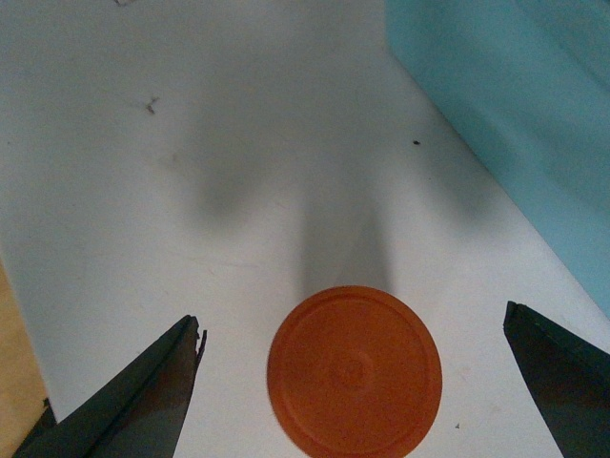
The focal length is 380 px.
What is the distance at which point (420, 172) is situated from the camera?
193mm

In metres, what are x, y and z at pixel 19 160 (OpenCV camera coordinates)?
(-0.160, -0.041, 0.210)

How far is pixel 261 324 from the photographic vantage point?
0.177 meters

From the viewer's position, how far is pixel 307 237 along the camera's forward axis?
187 mm

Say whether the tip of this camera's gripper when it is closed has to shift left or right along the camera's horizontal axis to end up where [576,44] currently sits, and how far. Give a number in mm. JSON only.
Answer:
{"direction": "right", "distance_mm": 65}

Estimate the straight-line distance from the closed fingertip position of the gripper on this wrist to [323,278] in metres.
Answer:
0.081

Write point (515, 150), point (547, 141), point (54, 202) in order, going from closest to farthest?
point (547, 141) < point (515, 150) < point (54, 202)

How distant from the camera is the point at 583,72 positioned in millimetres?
104

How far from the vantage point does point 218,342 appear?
176 mm

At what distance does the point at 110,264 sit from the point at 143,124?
0.080 m

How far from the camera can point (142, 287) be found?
18.6 centimetres

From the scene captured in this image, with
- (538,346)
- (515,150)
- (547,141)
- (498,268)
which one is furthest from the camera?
(498,268)

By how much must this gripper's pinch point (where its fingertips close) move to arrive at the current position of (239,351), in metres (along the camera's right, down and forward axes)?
(-0.038, 0.032, 0.074)

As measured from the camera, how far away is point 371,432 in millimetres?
92

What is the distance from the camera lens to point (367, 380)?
0.310ft

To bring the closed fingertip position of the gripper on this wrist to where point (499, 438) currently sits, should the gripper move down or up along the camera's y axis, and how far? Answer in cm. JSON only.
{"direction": "down", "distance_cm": 6.3}

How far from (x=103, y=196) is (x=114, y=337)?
74 mm

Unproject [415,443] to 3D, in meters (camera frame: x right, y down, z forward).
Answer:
(0.026, 0.050, 0.090)

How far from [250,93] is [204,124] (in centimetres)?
3.1

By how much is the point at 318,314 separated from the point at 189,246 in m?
0.109

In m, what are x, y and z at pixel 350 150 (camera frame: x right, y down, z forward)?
(0.023, -0.044, 0.200)

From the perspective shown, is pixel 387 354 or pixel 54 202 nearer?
pixel 387 354

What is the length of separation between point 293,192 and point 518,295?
117mm

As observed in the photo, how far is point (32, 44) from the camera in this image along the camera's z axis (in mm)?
230

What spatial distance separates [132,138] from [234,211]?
0.244 ft

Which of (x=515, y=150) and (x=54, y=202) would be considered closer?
(x=515, y=150)

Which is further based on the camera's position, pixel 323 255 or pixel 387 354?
pixel 323 255
